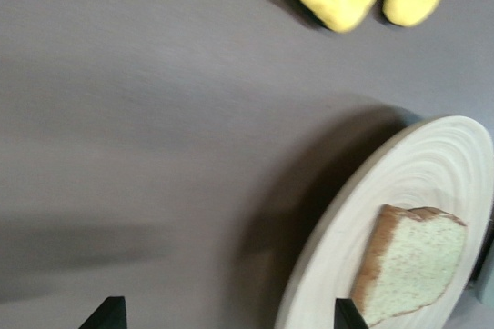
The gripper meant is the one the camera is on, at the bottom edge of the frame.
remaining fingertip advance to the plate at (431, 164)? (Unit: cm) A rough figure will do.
Around 15 cm to go.
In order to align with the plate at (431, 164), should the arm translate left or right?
I'm going with right.
